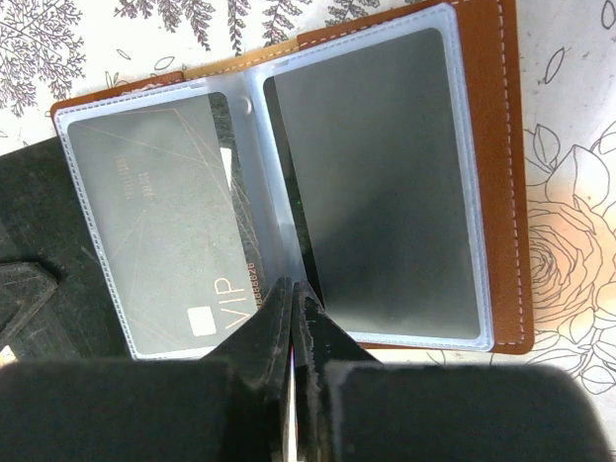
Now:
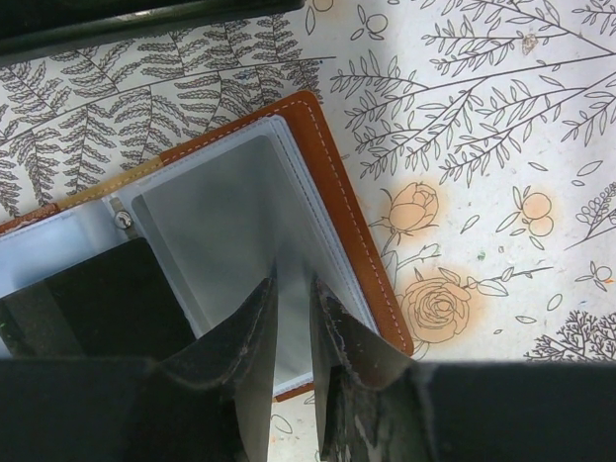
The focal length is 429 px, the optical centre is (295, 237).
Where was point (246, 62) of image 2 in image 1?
out of view
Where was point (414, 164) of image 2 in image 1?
out of view
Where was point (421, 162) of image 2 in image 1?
out of view
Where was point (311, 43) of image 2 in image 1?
out of view
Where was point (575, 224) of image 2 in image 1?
out of view
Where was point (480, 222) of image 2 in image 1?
out of view
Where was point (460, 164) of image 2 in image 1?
out of view
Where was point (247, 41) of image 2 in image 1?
out of view
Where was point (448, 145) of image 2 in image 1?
out of view
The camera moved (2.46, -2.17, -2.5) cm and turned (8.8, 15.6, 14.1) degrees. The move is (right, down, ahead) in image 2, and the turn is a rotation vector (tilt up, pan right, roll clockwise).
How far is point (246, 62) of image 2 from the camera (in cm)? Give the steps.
Match in image 1: out of view, so can't triangulate
Depth by eye ≈ 14.8 cm
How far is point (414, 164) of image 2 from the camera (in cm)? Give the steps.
Match in image 1: out of view, so can't triangulate
Depth by eye ≈ 15.2 cm
